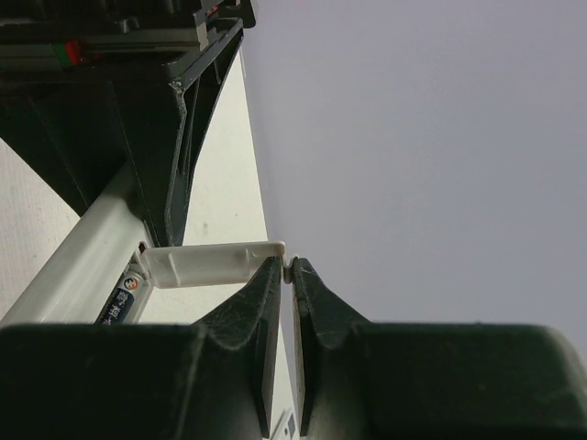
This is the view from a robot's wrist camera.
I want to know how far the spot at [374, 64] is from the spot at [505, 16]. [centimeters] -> 23.8
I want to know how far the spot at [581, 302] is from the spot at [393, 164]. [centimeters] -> 40.9
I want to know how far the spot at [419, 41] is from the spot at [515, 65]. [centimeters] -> 17.7
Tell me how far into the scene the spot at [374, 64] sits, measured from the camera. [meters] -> 0.723
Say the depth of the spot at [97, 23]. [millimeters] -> 99
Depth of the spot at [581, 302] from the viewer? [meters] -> 0.625
